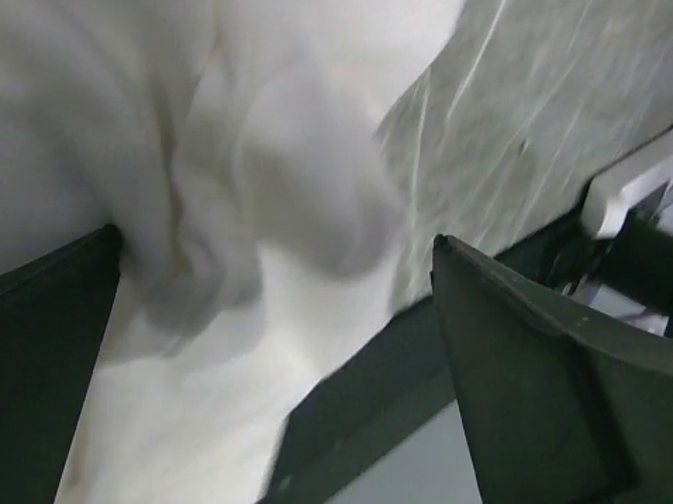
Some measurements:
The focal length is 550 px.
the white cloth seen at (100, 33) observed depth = 13.0cm
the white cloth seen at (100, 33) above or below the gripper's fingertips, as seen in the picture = above
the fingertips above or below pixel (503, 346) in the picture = above
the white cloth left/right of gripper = left
